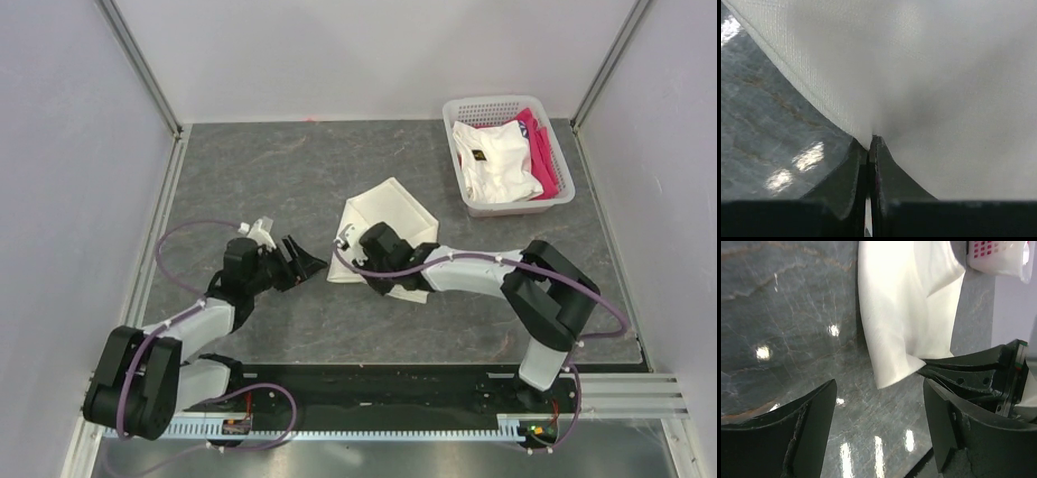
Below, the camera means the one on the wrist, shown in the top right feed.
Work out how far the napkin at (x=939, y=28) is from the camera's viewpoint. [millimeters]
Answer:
The depth is 138 mm.
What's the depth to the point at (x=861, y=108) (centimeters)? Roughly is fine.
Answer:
About 14 cm from the camera.
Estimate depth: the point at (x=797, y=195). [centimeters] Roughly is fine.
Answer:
I'd say 17 cm.
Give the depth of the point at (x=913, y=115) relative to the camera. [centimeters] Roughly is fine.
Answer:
Looks like 15 cm.
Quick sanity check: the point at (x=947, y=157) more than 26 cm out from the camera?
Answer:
Nope
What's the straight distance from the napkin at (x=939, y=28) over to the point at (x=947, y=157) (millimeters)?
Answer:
Somewhere around 62 mm.
